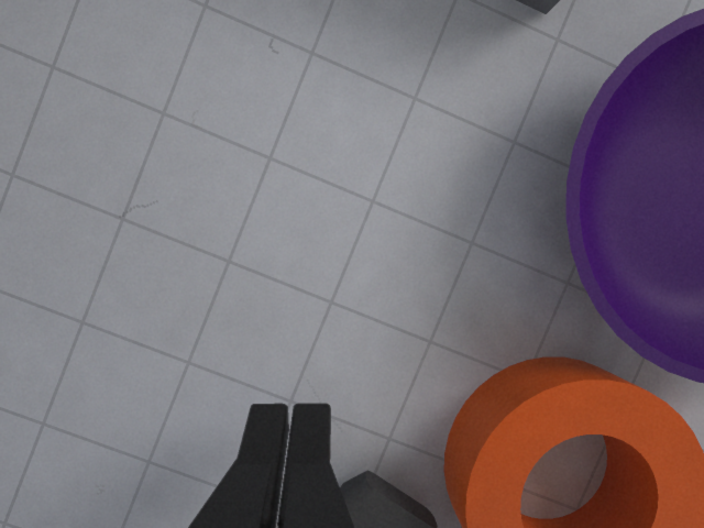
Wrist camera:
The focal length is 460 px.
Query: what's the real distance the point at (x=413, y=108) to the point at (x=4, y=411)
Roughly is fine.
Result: About 13 cm
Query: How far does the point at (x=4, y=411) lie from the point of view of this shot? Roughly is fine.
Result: About 11 cm
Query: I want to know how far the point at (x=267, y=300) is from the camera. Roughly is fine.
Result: About 11 cm
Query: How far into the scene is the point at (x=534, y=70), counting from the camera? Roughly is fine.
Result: About 11 cm
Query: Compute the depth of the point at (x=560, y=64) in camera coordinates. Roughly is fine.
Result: About 11 cm
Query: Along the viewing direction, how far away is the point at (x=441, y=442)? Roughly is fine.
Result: About 12 cm
